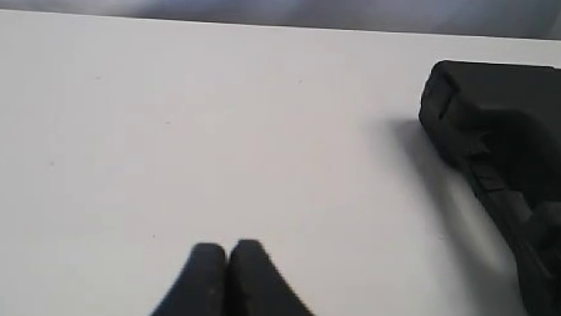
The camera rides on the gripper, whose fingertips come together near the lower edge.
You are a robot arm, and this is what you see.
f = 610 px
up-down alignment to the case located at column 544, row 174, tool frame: down: 8.5 cm
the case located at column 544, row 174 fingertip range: 34.6 cm
